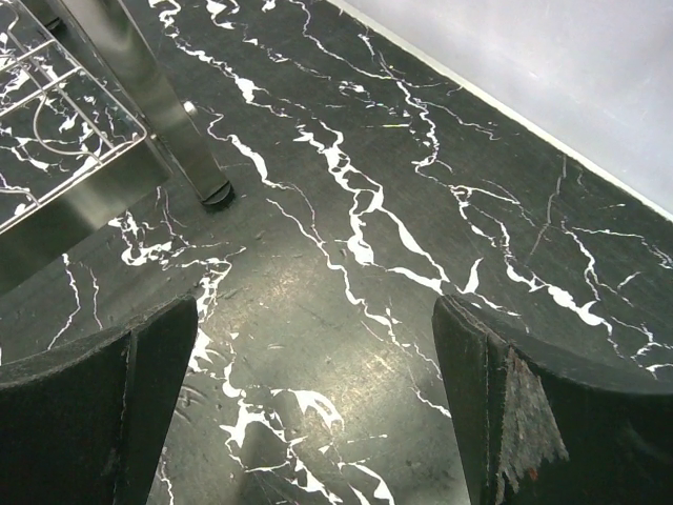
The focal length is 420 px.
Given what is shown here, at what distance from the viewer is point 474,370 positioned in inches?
4.29

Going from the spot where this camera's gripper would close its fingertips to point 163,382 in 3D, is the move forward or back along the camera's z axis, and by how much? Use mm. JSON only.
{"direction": "back", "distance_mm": 31}

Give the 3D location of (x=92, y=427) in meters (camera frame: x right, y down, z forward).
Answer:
(-0.049, 0.034, 0.082)

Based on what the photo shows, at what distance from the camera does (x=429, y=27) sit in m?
0.338

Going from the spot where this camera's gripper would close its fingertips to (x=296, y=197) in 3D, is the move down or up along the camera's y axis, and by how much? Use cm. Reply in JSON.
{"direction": "up", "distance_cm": 5.4}

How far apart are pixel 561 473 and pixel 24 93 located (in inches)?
16.67

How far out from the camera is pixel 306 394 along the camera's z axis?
8.16 inches

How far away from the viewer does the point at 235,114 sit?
29.8 centimetres

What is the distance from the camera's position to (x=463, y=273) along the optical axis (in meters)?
0.229

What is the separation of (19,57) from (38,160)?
12.9cm

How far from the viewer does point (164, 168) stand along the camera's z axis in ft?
0.684

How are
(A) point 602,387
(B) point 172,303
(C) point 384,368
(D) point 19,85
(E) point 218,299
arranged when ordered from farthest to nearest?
(D) point 19,85 > (E) point 218,299 > (C) point 384,368 > (B) point 172,303 > (A) point 602,387

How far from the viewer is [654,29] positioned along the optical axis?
0.218m

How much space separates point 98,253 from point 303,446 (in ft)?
0.563

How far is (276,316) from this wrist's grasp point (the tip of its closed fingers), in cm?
8.3

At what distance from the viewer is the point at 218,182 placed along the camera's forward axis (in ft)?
0.834

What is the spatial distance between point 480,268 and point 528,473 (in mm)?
158

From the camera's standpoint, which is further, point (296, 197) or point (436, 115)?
point (436, 115)

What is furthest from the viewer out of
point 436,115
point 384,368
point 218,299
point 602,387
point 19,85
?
point 19,85

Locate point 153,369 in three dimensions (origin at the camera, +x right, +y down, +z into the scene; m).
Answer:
(-0.050, 0.031, 0.111)

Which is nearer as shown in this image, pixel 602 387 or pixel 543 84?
pixel 602 387

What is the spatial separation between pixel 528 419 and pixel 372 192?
0.192 metres

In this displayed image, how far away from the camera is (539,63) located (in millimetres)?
280

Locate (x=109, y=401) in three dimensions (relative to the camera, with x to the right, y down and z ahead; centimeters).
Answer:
(-4.9, 3.1, 8.9)

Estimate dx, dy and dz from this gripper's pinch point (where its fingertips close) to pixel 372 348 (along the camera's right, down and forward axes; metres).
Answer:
(0.027, 0.031, 0.065)

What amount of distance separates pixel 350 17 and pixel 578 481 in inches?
14.01

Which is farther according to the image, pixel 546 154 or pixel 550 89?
pixel 550 89
